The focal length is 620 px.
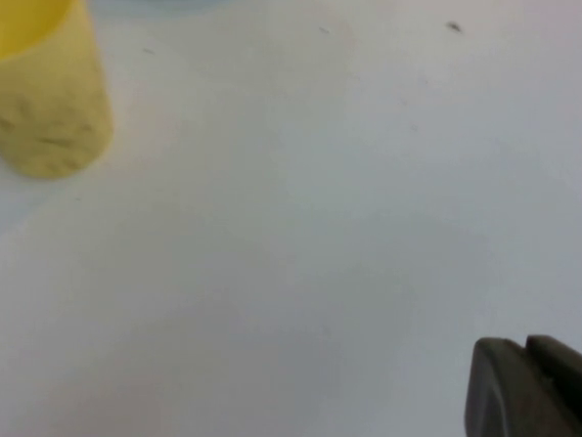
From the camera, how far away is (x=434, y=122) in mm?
330

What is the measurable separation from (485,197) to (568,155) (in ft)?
0.17

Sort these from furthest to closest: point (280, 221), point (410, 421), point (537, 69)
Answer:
point (537, 69), point (280, 221), point (410, 421)

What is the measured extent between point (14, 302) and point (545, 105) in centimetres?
28.5

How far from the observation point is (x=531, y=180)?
0.31 m

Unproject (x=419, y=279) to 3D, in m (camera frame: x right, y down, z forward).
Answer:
(0.059, 0.028, 0.284)

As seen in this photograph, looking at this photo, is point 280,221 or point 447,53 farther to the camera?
point 447,53

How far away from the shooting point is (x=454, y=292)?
0.922 ft

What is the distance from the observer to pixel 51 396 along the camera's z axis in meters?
0.25

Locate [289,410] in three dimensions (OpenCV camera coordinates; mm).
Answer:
(0, 78, 251)

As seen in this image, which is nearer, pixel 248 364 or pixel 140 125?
pixel 248 364

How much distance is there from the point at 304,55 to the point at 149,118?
3.69 inches

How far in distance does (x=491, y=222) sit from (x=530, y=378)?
216mm

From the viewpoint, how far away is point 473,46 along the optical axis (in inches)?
14.10

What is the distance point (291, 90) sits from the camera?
0.34m

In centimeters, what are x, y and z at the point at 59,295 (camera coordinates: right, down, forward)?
(-10.4, 3.5, 27.7)

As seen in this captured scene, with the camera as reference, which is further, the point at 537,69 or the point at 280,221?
the point at 537,69

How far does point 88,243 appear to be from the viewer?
29.0 cm

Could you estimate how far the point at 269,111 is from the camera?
330mm

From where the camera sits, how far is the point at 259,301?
0.902 ft

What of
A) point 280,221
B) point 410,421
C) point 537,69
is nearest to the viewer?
point 410,421

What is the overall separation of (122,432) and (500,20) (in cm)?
30.2

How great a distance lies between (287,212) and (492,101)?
5.15 inches
